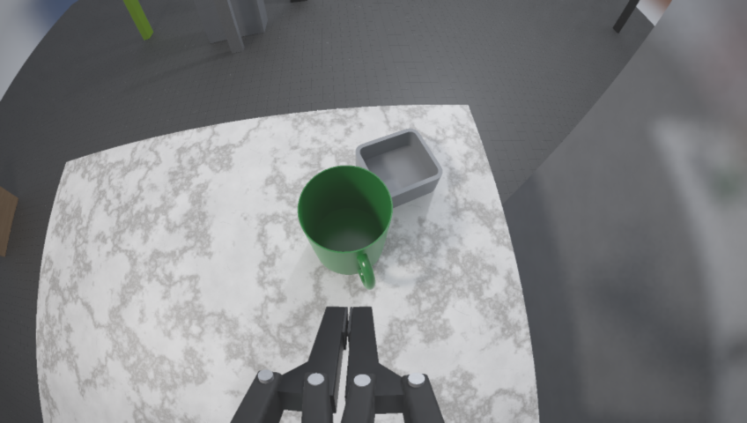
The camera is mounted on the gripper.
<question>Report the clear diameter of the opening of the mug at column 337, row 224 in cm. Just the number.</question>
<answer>8.4</answer>
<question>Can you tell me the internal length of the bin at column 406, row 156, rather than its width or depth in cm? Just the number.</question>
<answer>8.0</answer>
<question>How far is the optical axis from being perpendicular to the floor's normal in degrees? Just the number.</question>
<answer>67</answer>
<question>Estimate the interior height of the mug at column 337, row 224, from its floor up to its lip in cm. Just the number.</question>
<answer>10.0</answer>
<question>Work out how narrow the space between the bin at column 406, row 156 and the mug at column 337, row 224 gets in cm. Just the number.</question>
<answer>1.1</answer>
